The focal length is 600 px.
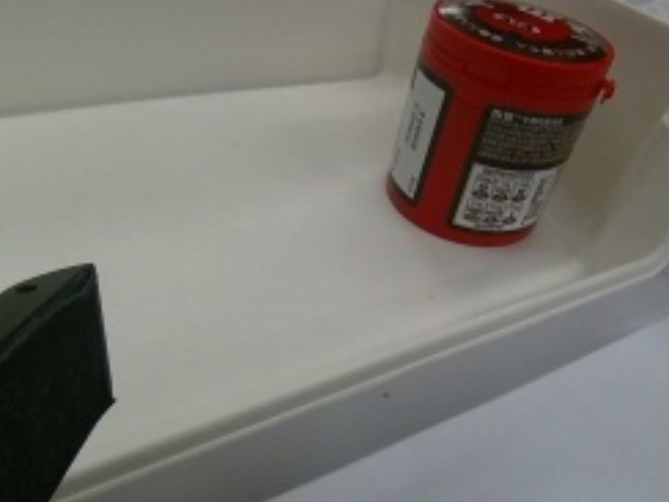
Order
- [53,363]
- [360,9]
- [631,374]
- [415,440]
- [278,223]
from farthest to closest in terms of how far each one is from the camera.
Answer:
1. [360,9]
2. [278,223]
3. [631,374]
4. [415,440]
5. [53,363]

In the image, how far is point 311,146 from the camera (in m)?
0.272

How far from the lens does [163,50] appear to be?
0.903 feet

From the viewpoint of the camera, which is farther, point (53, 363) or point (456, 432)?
point (456, 432)

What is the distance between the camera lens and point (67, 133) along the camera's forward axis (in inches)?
9.89

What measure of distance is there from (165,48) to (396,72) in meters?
0.128

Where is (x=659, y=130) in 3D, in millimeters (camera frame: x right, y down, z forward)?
(116, -43, 214)

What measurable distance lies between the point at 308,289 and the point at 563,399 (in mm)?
88

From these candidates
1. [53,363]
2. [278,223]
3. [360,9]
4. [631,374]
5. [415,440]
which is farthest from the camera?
[360,9]

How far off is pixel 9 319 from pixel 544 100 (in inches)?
6.78

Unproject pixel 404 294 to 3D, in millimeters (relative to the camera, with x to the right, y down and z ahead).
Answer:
(24, 15, 206)

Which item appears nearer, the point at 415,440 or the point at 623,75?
the point at 415,440

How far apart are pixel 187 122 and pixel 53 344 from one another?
0.688 feet

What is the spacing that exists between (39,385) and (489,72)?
0.165 metres

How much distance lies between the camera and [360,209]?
24.0 centimetres

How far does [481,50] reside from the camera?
192 mm

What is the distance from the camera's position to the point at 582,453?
0.168 m

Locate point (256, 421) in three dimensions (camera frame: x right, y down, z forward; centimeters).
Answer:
(-1.8, 3.8, 13.2)

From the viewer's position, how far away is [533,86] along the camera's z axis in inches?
7.57

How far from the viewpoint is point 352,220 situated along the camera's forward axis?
234 mm

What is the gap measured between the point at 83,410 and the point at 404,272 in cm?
14.4

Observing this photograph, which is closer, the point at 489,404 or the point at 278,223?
the point at 489,404

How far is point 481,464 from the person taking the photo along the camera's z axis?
16.2cm
